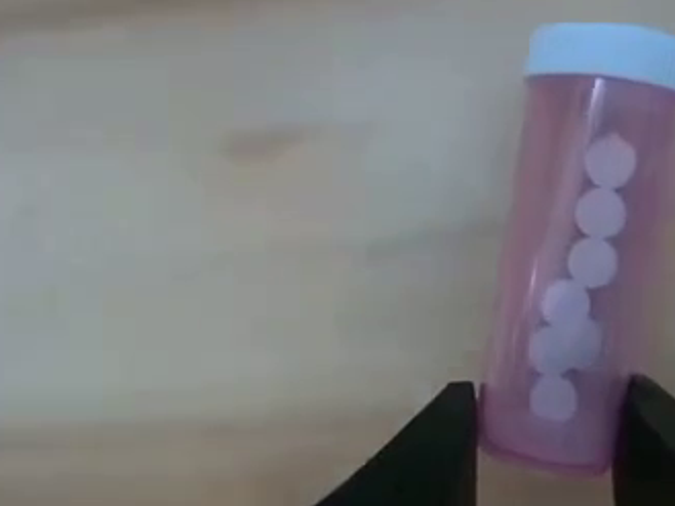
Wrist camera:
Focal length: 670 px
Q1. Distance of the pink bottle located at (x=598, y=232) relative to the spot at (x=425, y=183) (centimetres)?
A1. Between the spot at (x=425, y=183) and the pink bottle located at (x=598, y=232), the distance is 3.2 cm.

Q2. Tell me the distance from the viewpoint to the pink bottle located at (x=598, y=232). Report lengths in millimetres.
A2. The pink bottle located at (x=598, y=232) lies at roughly 90 mm from the camera.

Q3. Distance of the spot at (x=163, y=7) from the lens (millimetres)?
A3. From the lens, the spot at (x=163, y=7) is about 128 mm away.

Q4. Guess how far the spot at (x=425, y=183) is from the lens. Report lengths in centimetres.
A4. From the lens, the spot at (x=425, y=183) is about 11.2 cm away.

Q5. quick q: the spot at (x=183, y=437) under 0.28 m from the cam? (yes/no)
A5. Yes

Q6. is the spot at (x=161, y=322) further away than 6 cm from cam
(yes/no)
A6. Yes

